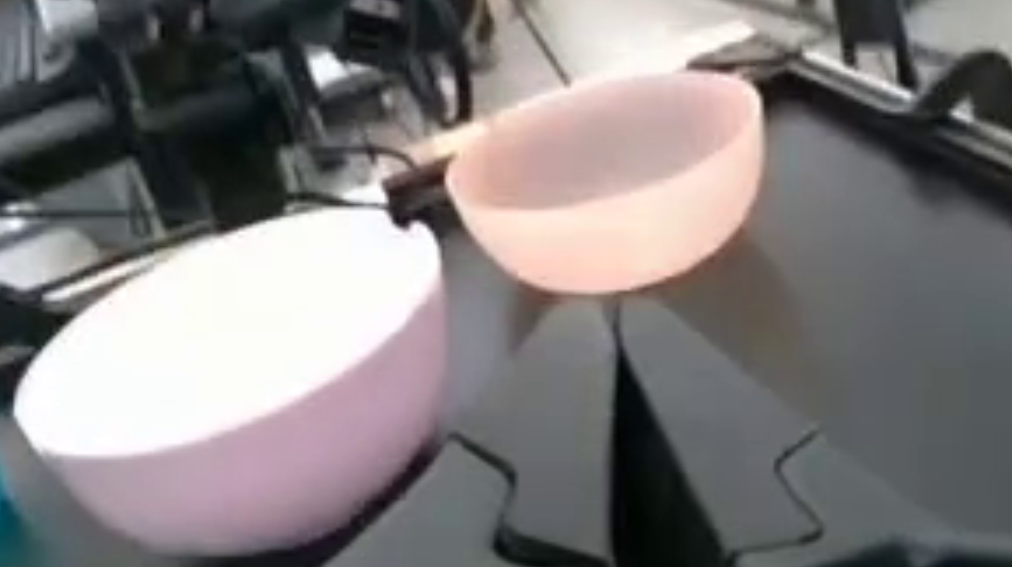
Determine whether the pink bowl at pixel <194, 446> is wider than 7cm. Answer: yes
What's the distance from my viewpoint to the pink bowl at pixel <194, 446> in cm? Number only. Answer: 39.9
